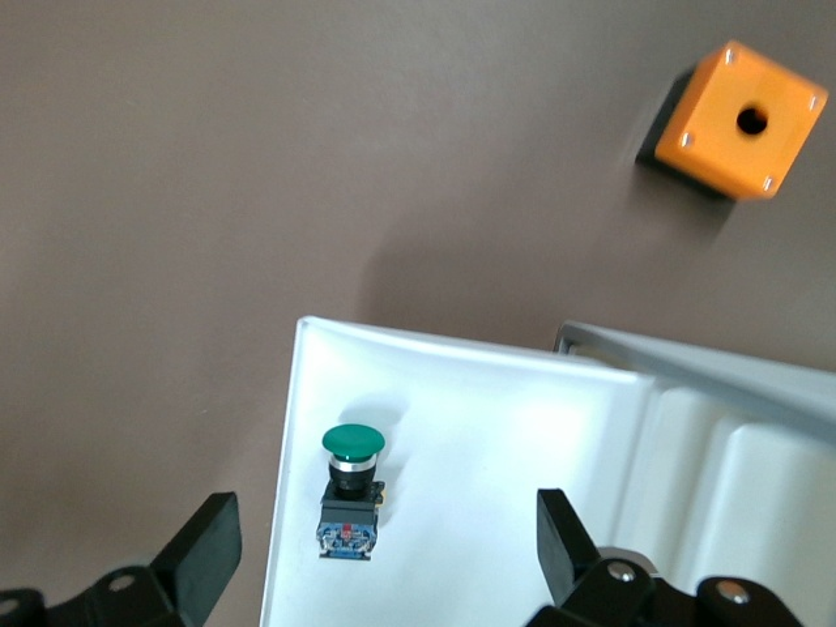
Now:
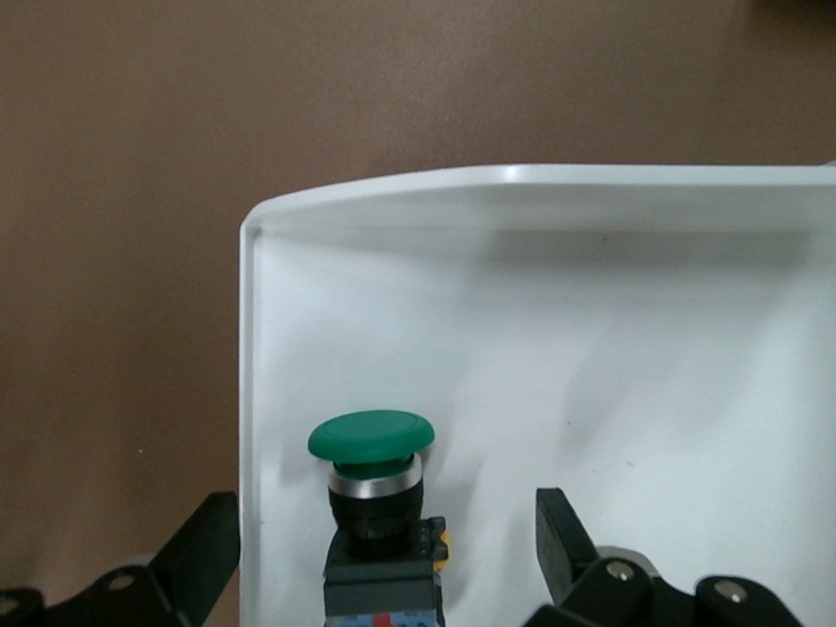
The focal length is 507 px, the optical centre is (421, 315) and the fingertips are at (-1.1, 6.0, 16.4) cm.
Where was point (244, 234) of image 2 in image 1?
[300, 324]
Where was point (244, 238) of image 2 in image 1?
[300, 328]
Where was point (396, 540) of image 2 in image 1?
[359, 491]
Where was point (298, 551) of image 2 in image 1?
[308, 489]
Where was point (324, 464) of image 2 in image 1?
[328, 451]
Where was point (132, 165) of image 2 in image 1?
[219, 233]
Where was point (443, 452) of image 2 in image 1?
[389, 449]
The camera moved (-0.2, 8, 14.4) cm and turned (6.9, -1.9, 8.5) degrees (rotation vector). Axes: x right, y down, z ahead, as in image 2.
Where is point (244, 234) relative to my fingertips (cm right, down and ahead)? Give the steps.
Match in image 1: (300, 324)
Lens distortion: small
Corrected for the turn = (300, 324) rotated by (-6.9, 1.9, -8.5) degrees = (324, 402)
Disparity in y = 402 − 234 = 168 px
Pixels from centre = 402 − 315 = 87 px
Depth = (focal length × move down − pixels from centre × move ahead) ÷ disparity = (507 × 8 − 87 × 14.4) ÷ 168 = (4056 − 1252.8) ÷ 168 = 2803.2 ÷ 168 = 16.7 cm
Right of the camera = (x − centre x) × depth ÷ focal length = (244 − 421) × 16.7 ÷ 507 = -5.8 cm
Down from the camera = (y − centre y) × depth ÷ focal length = (234 − 315) × 16.7 ÷ 507 = -2.7 cm
From the fingertips = (right, down, depth) − fingertips = (-5.8, -2.7, 16.7) − (-1.1, 6.0, 16.4) = (-4.7, -8.7, 0.3) cm
Between the fingers? no
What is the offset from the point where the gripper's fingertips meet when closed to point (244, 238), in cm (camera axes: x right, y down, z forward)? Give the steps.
Match in image 1: (300, 328)
Lens distortion: small
Corrected for the turn = (300, 328) rotated by (-6.9, 1.9, -8.5) degrees = (324, 406)
Disparity in y = 406 − 238 = 168 px
Pixels from centre = 406 − 315 = 91 px
Depth = (focal length × move down − pixels from centre × move ahead) ÷ disparity = (507 × 8 − 91 × 14.4) ÷ 168 = (4056 − 1310.4) ÷ 168 = 2745.6 ÷ 168 = 16.3 cm
Right of the camera = (x − centre x) × depth ÷ focal length = (244 − 421) × 16.3 ÷ 507 = -5.7 cm
Down from the camera = (y − centre y) × depth ÷ focal length = (238 − 315) × 16.3 ÷ 507 = -2.5 cm
From the fingertips = (right, down, depth) − fingertips = (-5.7, -2.5, 16.3) − (-1.1, 6.0, 16.4) = (-4.6, -8.5, -0.1) cm
Between the fingers? no
